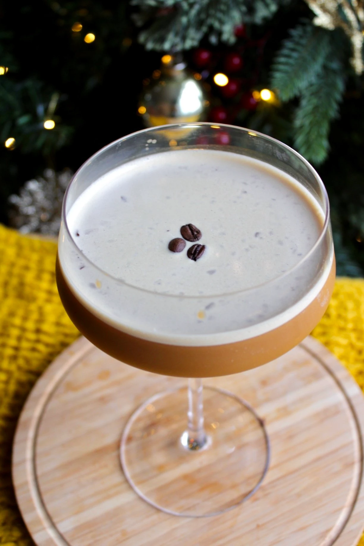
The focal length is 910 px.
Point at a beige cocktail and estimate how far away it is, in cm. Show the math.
Location: (209, 290)
Opposite edges: (196, 514), (198, 124)
Size in the image = √((198 - 196)² + (514 - 124)²) = 390 px
True size ≈ 16.9 cm
Depth = focal length × true size / size in the image = 910 × 16.9 / 390 = 39.4 cm
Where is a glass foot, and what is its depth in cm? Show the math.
Location: (194, 464)
Opposite edges: (120, 454), (268, 453)
Size in the image = √((268 - 120)² + (454 - 453)²) = 148 px
True size ≈ 7.6 cm
Depth = focal length × true size / size in the image = 910 × 7.6 / 148 = 46.7 cm
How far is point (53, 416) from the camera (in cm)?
47.4
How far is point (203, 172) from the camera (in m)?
0.434
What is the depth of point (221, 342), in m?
0.372
